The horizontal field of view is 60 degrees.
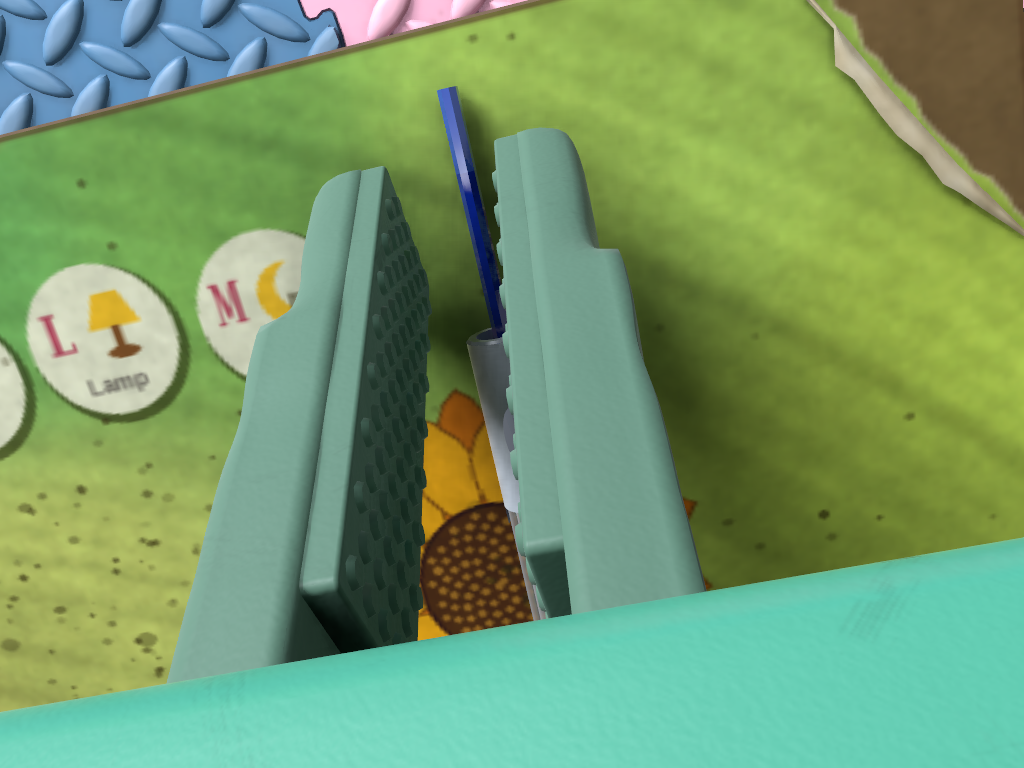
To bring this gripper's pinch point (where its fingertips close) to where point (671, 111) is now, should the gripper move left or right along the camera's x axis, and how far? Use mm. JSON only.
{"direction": "right", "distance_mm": 32}

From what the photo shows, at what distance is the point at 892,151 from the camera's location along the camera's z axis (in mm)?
130

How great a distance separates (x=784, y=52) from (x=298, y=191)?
2.93 inches

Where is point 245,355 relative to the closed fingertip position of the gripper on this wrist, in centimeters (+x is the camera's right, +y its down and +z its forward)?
(-3.5, 3.1, 0.3)

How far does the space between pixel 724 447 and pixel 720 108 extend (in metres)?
0.053

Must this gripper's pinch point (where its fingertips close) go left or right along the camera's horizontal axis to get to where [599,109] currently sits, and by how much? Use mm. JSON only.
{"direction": "right", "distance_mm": 21}

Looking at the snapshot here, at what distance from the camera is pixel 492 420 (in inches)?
5.40

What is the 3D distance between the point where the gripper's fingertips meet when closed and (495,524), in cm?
6.0

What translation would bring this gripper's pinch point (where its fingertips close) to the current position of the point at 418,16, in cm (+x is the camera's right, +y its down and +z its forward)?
(-3.5, -13.7, 27.4)

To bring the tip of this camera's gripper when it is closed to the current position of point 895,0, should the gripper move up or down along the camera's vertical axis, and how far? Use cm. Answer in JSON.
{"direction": "up", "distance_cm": 1.8}

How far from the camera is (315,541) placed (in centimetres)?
7.6

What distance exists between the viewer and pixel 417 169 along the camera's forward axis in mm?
134

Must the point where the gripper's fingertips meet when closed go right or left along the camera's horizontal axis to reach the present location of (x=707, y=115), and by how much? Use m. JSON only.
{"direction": "right", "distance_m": 0.037}

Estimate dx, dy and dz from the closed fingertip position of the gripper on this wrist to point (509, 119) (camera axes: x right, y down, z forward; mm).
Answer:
(8, -4, -10)

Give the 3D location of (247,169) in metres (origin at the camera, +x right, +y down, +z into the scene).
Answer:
(-0.040, -0.033, 0.136)

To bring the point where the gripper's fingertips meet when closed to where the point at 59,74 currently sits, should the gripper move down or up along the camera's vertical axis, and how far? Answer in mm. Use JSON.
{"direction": "up", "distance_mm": 115}

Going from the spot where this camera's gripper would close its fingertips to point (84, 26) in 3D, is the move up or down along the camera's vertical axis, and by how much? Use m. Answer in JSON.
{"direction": "up", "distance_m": 0.136}

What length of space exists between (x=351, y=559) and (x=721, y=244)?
84mm

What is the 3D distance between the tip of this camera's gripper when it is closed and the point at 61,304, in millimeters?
68

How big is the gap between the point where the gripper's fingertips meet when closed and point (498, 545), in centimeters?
6.4
